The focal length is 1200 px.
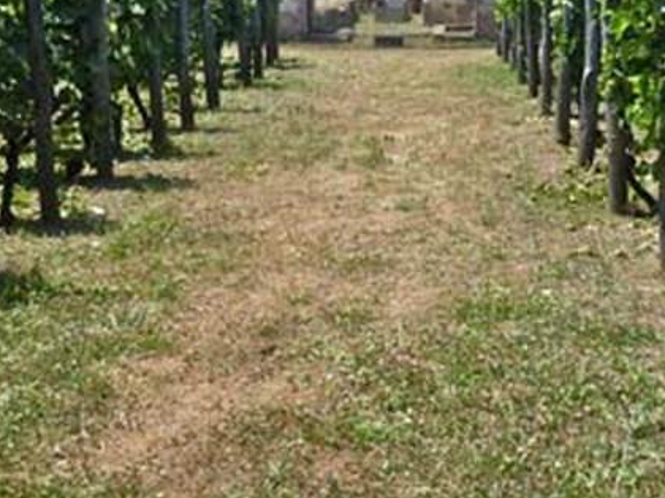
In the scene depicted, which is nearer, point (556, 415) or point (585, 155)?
point (556, 415)

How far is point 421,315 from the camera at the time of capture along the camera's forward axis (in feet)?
20.8

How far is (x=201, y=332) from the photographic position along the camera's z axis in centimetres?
615

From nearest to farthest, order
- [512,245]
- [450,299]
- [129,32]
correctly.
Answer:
[450,299] < [512,245] < [129,32]

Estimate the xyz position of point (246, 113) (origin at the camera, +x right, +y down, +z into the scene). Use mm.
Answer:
(-1061, -1677, 14593)

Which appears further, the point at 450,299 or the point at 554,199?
the point at 554,199

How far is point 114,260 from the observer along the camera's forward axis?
24.9ft

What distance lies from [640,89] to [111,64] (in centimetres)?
548

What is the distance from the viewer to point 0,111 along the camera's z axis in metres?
8.75

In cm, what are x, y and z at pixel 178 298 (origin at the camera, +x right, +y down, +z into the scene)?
(-86, 27, 675)

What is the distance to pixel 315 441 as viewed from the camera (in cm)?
478

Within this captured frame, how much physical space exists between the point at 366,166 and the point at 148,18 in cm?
283

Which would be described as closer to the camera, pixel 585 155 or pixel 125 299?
pixel 125 299

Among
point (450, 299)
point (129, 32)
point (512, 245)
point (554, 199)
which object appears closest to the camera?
point (450, 299)

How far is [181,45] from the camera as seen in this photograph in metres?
13.1

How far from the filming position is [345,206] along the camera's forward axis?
358 inches

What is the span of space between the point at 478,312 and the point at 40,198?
12.6 feet

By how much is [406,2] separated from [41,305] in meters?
24.6

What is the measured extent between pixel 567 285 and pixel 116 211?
3746mm

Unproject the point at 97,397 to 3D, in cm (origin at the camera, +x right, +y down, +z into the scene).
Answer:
(-102, 64, 526)

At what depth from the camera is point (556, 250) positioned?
7.69 meters

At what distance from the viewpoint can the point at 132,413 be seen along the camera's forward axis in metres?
5.11

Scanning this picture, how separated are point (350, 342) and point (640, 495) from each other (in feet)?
6.35
